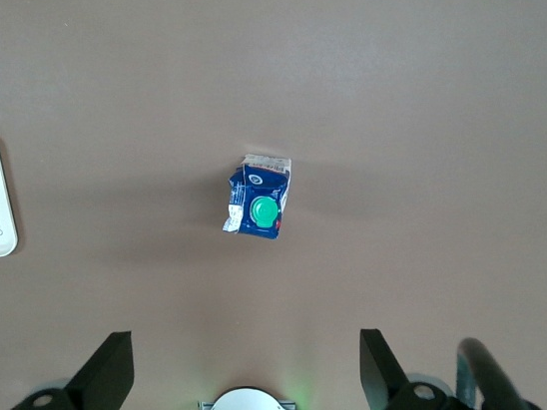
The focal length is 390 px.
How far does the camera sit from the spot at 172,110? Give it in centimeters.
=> 61.7cm
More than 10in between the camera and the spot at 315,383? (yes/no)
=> Yes
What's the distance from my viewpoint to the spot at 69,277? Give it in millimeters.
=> 692mm
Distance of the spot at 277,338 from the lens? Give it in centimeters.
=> 71.1cm
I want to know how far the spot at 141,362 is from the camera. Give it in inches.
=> 28.7in
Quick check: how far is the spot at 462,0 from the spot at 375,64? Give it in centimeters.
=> 15.5cm
